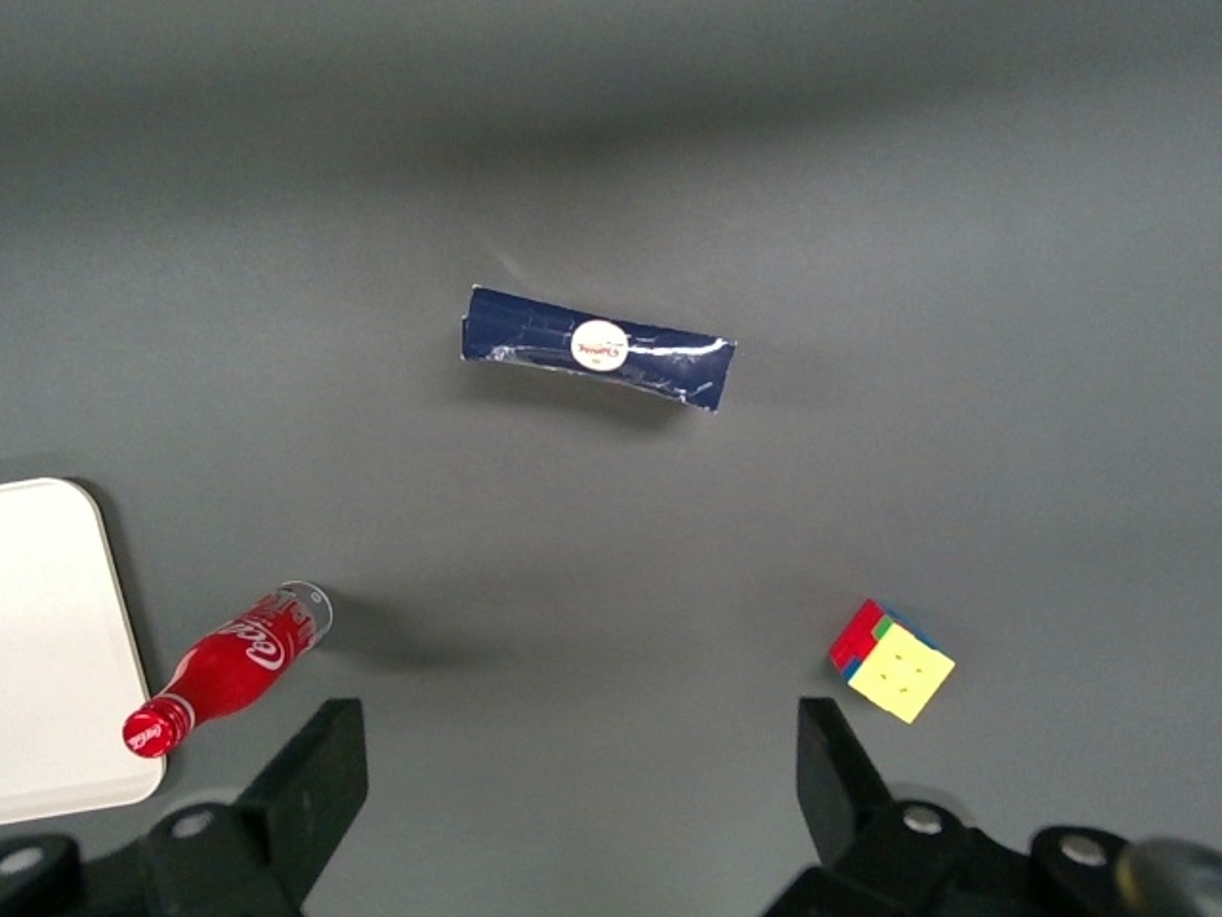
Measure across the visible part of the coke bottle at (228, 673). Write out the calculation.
Physical size ≈ 5.1 cm
Opposite edges: (204, 637), (249, 704)
Apparent size = sqrt((249 - 204)^2 + (704 - 637)^2) = 81 px
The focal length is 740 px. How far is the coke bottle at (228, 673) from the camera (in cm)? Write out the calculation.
Depth = focal length * physical size / apparent size = 740 * 5.1 / 81 = 46.6 cm
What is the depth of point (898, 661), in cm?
52.6
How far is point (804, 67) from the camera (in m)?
0.520
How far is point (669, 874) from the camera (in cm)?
60.7
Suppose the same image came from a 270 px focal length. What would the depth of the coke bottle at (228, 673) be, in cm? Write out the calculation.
Depth = focal length * physical size / apparent size = 270 * 5.1 / 81 = 17.0 cm
